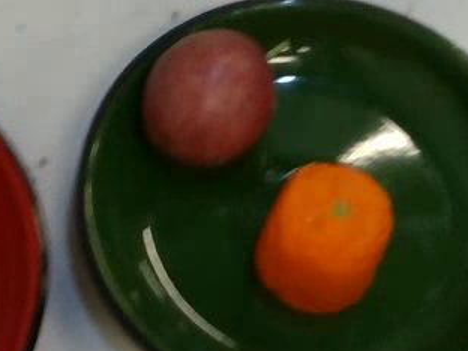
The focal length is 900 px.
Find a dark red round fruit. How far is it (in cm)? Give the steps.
Position in the image: (210, 87)
Opposite edges: (209, 30), (209, 165)
Apparent size = 165 - 30 = 135 px
True size ≈ 6.4 cm
Depth = focal length * true size / apparent size = 900 * 6.4 / 135 = 42.7 cm
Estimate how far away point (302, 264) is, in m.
0.41
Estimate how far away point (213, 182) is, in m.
0.47
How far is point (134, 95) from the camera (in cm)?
45.5
